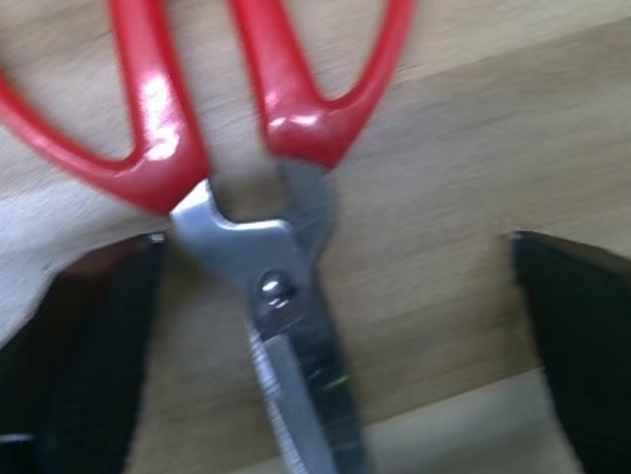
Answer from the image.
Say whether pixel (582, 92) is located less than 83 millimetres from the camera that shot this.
no
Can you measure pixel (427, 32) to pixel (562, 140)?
32 millimetres
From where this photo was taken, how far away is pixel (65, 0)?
96 millimetres
